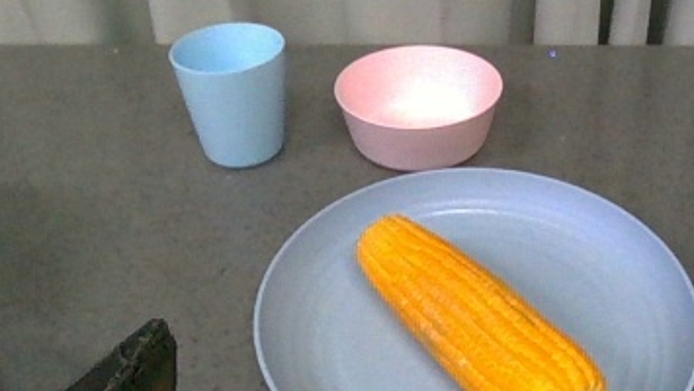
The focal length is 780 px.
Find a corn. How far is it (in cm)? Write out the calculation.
Position in the image: (522, 370)
Edges: (442, 365), (515, 291)
Span in pixels = sqrt((515 - 442)^2 + (365 - 291)^2) = 104 px
True span: about 4.8 cm
Depth = focal length * true span / span in pixels = 780 * 4.8 / 104 = 36.0 cm
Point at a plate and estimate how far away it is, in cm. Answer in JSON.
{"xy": [345, 370], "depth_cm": 38.5}
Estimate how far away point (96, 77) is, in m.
0.662
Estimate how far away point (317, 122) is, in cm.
59.7
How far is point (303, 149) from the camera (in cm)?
56.5
